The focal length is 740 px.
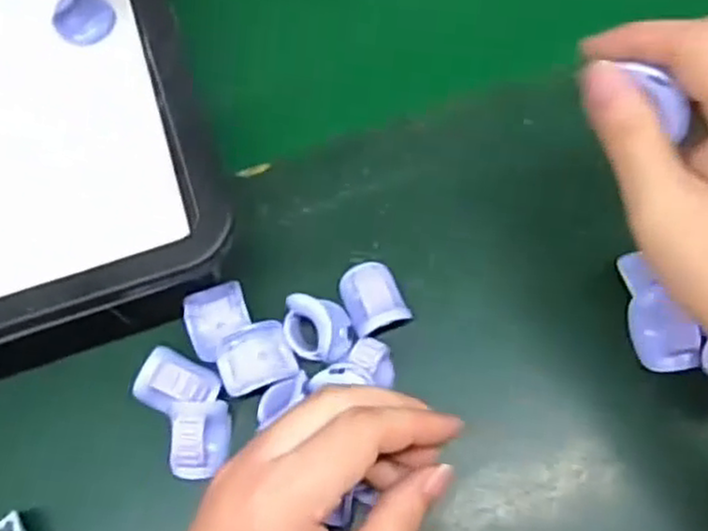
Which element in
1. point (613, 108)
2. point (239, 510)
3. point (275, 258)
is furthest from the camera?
point (275, 258)

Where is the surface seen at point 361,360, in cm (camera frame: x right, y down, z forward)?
(0.4, 4.6, 35.4)

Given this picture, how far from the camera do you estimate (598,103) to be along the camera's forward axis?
0.303 meters

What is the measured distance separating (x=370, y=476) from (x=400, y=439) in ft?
0.123

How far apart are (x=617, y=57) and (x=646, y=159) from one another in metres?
0.049

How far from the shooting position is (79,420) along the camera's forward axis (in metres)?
0.458

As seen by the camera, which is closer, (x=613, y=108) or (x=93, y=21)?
(x=613, y=108)

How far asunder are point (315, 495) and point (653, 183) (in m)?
0.173

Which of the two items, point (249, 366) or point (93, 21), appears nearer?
point (249, 366)

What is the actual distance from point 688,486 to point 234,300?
275 mm

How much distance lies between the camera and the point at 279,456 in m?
0.284

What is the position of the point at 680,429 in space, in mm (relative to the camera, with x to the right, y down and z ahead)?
(187, 94, 422)

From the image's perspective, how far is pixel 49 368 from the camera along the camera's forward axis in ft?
1.442

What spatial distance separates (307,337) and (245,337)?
0.108 feet

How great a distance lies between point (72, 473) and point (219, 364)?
0.516ft

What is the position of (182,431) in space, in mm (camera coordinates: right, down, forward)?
(-81, 79, 350)

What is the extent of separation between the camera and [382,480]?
1.069 ft

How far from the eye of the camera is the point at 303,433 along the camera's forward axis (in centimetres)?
29.4

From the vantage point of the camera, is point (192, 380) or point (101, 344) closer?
point (192, 380)

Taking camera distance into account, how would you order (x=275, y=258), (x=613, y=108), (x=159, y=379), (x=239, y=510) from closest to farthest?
(x=239, y=510) → (x=613, y=108) → (x=159, y=379) → (x=275, y=258)

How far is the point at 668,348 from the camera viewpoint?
1.208ft

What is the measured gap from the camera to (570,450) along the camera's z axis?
0.449 m

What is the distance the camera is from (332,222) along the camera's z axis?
0.431 meters
